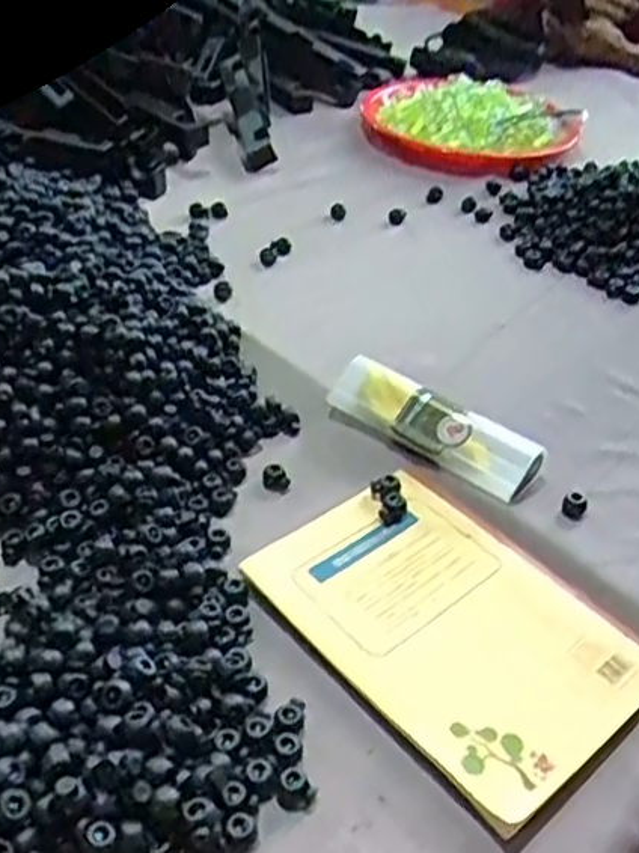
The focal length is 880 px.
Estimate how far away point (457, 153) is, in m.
1.00
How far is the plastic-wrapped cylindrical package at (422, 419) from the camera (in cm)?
58.6
